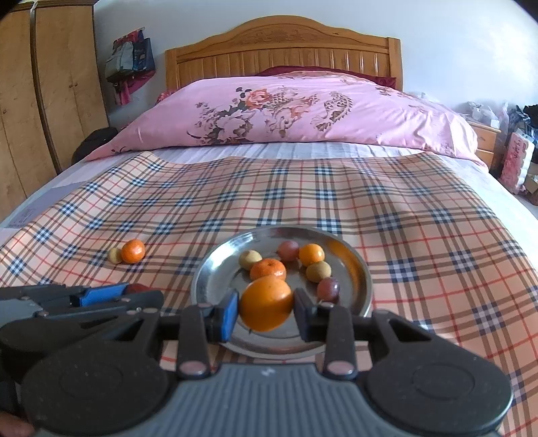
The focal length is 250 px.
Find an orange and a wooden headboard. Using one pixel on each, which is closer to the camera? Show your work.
Orange: pixel (269, 266), depth ≈ 29.9 cm
Wooden headboard: pixel (264, 43), depth ≈ 156.6 cm
Comparison: 29.9 < 156.6
Closer: orange
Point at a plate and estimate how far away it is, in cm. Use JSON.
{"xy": [219, 273], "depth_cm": 33.1}
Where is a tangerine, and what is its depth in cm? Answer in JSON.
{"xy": [133, 251], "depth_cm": 36.5}
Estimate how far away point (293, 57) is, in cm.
160.6
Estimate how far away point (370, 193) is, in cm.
44.7
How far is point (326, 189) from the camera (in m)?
0.495
